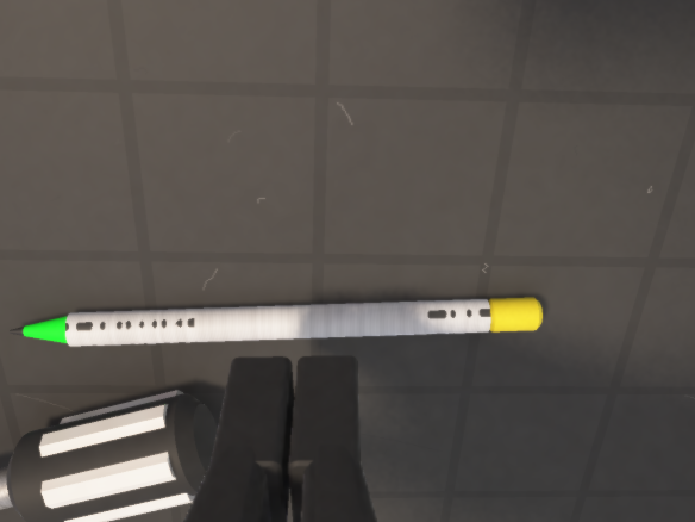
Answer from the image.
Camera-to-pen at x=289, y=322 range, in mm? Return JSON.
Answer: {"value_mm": 149}
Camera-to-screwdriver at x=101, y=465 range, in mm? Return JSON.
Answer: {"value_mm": 149}
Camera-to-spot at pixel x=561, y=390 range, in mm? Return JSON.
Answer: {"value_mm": 171}
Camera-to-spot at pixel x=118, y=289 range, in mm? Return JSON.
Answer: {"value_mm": 151}
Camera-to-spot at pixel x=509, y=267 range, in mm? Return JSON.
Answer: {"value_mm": 152}
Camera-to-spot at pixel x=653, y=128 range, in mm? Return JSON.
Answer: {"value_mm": 138}
